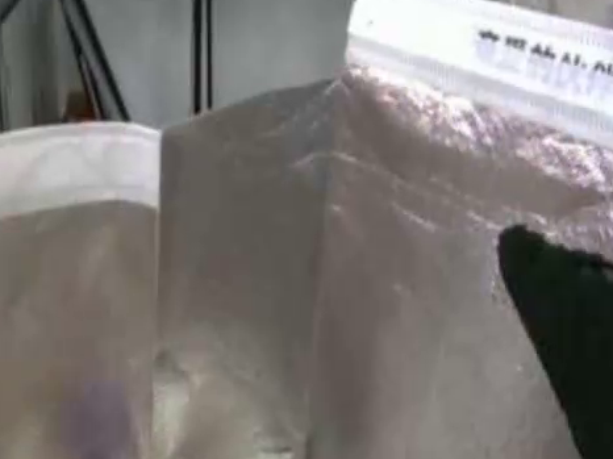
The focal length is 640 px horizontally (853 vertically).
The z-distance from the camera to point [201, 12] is 2146 mm.
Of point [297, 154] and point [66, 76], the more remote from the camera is point [66, 76].
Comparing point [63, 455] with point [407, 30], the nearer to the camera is point [407, 30].
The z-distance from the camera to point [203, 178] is 295 mm.
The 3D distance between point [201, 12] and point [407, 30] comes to 1975 mm.
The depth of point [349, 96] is 299 mm.
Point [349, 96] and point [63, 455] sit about 197 mm from each other.
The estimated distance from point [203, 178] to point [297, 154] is 46 mm.
